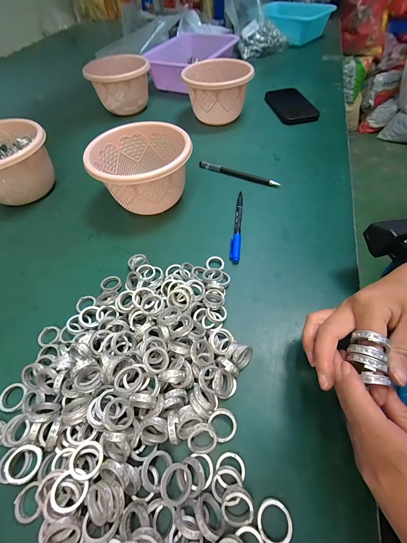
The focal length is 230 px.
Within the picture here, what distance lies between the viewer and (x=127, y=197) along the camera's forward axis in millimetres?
338

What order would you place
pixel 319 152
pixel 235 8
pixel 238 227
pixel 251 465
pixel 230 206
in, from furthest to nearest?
1. pixel 235 8
2. pixel 319 152
3. pixel 230 206
4. pixel 238 227
5. pixel 251 465

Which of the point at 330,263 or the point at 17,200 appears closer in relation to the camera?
the point at 330,263

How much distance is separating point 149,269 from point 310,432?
24.6 cm

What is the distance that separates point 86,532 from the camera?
0.171 m

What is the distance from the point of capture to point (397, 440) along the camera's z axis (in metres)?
0.128

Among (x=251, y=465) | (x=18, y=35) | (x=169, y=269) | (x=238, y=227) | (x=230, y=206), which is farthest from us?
(x=18, y=35)

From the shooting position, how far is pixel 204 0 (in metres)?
1.636

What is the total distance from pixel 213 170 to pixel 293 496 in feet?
1.470

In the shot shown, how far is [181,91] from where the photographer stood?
2.133 feet

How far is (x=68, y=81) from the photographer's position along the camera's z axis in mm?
1007

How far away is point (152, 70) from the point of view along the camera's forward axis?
2.010ft

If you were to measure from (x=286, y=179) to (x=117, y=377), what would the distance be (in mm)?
395

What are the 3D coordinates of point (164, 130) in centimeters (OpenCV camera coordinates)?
(-6.0, -22.0, 36.8)

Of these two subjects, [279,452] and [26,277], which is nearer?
[279,452]

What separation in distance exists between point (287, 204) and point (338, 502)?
0.350m

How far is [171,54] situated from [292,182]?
28.78 inches

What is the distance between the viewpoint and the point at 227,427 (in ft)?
0.709

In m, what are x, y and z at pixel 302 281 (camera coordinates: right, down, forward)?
(0.126, 0.013, 0.296)

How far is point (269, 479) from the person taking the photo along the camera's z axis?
0.631ft

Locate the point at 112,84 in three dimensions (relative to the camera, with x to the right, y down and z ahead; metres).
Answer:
(-0.195, -0.402, 0.509)

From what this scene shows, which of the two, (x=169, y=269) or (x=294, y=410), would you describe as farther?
(x=169, y=269)

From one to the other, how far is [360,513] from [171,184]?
0.384 m
